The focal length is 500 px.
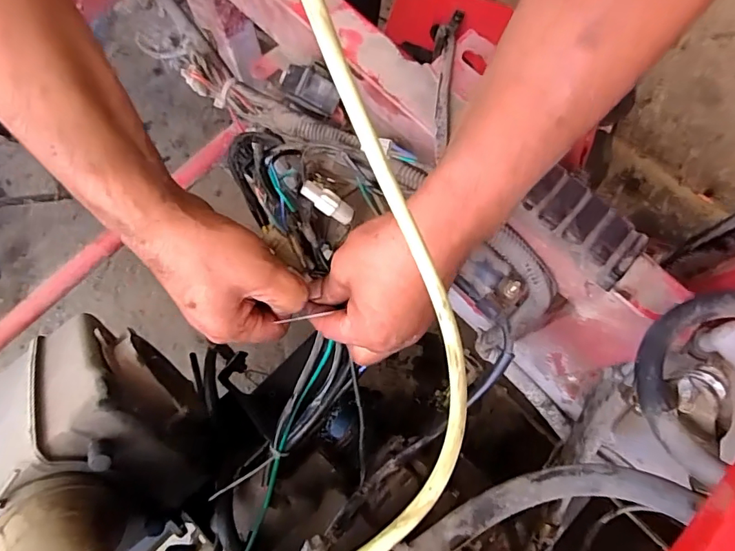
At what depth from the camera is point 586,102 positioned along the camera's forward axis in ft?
0.829

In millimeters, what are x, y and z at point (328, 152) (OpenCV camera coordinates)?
(-29, -94, 392)

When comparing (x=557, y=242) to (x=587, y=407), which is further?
(x=587, y=407)

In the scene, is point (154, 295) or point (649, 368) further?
point (154, 295)

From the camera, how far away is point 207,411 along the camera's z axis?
483 mm

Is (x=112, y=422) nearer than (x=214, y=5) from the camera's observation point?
Yes

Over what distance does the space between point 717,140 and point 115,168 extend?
1.088 metres

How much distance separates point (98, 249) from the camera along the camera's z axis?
0.487 meters

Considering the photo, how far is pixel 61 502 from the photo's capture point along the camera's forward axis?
308 millimetres

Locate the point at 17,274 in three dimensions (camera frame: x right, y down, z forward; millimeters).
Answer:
(-637, 2, 929)

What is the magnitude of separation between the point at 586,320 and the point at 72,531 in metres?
0.388

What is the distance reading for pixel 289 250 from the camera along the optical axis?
14.51 inches

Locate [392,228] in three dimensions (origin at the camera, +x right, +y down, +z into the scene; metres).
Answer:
(0.015, -0.027, 0.299)

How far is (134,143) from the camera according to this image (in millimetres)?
303

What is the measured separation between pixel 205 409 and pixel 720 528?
42.1cm

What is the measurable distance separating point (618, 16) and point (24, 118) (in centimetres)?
29.6

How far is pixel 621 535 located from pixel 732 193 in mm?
657

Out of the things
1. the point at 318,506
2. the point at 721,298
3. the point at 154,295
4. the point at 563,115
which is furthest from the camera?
the point at 154,295

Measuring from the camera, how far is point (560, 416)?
584 mm

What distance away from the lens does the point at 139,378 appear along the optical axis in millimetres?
400

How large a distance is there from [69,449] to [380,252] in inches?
9.56

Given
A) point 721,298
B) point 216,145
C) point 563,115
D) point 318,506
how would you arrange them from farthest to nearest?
point 216,145
point 318,506
point 721,298
point 563,115

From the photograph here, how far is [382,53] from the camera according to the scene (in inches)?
15.45
